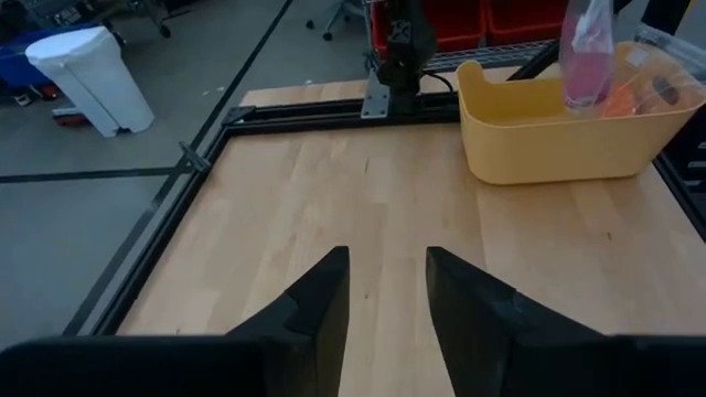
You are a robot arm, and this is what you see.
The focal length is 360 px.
Input: Were the pink bandage exchanged with an item placed at the very middle of the picture, in which direction, left or right, would the item be carried?
Output: right
Input: Turn this picture through a half turn: is the yellow bin at (552, 138) then on the left or right of it?
Output: left
Input: Does a leftward nudge carry the yellow bin at (552, 138) toward the centre or away from the centre of the image?
Output: toward the centre
